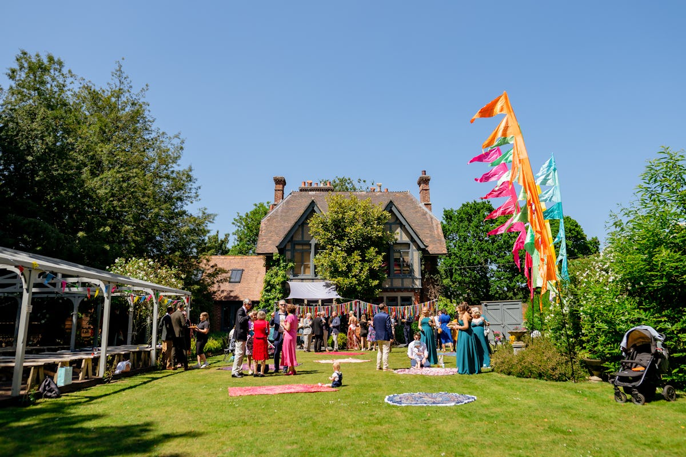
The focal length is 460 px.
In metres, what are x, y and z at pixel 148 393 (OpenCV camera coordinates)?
(-4.01, 3.41, 9.59)

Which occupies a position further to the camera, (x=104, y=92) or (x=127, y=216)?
(x=104, y=92)

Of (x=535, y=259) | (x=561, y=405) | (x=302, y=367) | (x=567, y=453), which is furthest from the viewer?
(x=302, y=367)

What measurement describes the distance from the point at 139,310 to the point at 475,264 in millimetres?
30303

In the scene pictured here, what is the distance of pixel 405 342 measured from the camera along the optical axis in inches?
970

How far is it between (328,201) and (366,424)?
22236 millimetres

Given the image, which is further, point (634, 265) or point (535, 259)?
point (535, 259)

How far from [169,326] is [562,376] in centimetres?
1059

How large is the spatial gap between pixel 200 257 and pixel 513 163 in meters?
25.4

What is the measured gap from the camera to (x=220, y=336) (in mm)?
29609

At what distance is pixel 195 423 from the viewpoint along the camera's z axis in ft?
22.3

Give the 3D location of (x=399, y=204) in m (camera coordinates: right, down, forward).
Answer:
(4.13, -1.76, 33.72)

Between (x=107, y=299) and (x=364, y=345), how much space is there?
12901 millimetres

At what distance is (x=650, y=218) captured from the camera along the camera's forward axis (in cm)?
924

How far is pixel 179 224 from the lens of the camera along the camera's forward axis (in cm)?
3203

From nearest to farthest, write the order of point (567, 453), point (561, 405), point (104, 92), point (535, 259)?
point (567, 453), point (561, 405), point (535, 259), point (104, 92)

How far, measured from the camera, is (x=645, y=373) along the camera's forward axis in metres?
7.63

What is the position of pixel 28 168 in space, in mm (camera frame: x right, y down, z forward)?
(-14614, -2806, 21609)

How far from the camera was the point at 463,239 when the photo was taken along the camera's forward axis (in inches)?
1686

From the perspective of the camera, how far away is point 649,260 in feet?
29.6

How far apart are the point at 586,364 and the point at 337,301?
1725cm

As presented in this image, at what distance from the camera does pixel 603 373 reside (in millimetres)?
10055

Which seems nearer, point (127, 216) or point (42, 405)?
point (42, 405)
